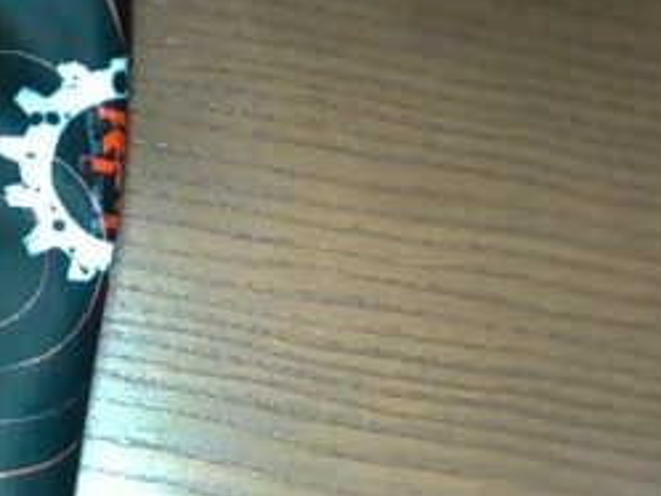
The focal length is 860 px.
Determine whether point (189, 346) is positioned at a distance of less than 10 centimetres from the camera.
No
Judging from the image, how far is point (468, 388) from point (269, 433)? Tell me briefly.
Close to 4.8 centimetres.
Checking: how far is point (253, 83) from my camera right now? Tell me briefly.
18.6 centimetres.
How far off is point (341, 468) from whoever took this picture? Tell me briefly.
Looks like 21.3 centimetres.
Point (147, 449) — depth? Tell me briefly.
Close to 19.8 centimetres.
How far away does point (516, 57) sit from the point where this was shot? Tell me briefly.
Around 20.0 centimetres.
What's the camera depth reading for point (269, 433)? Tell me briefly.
Looks like 20.6 centimetres.
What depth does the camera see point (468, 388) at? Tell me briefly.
21.7 centimetres from the camera.
